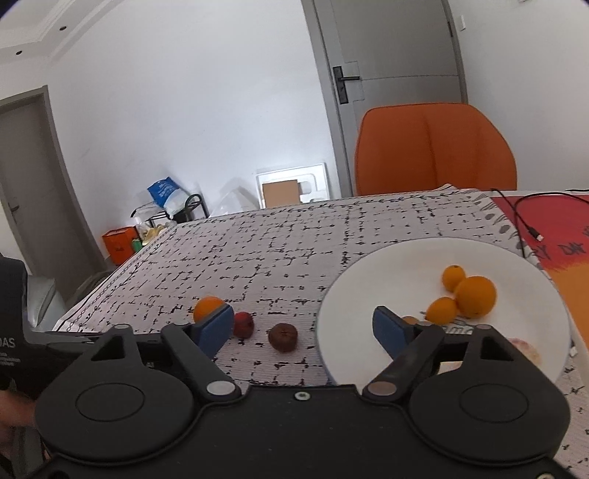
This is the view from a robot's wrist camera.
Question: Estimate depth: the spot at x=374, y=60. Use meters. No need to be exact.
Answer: Roughly 1.3 m from the viewpoint.

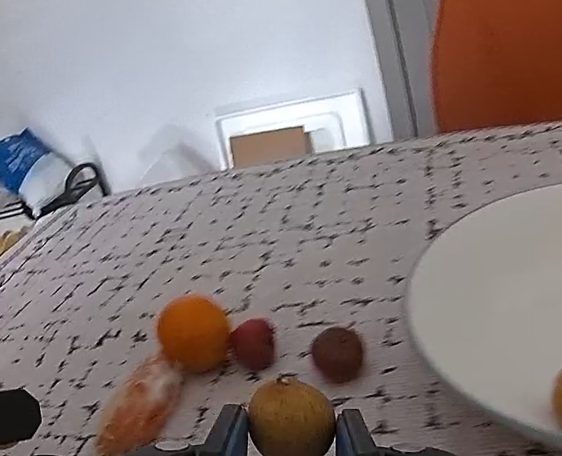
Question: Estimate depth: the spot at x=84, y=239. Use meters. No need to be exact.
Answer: Roughly 0.6 m from the viewpoint.

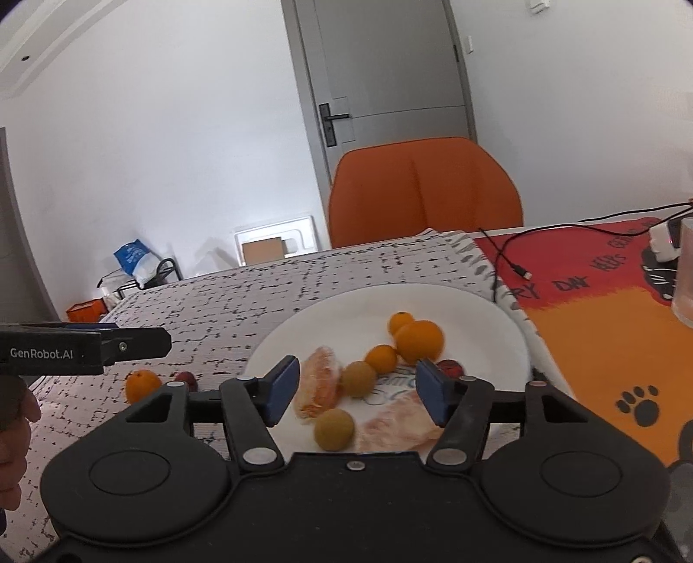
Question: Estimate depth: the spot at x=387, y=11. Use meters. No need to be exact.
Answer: Roughly 1.2 m from the viewpoint.

